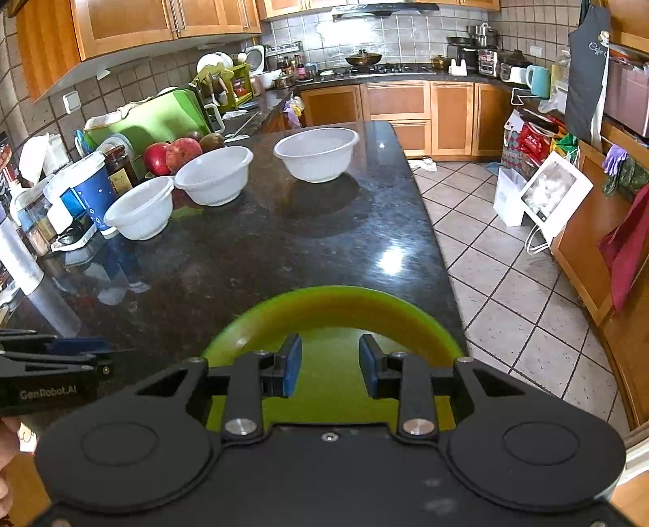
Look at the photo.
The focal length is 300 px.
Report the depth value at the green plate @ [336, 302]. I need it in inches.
about 9.2 inches
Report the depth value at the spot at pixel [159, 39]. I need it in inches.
about 32.3 inches
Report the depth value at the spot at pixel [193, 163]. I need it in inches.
about 17.9 inches
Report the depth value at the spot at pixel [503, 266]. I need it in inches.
about 63.7 inches
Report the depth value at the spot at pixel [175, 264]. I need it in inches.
about 13.9 inches
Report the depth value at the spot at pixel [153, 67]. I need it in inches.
about 48.4 inches
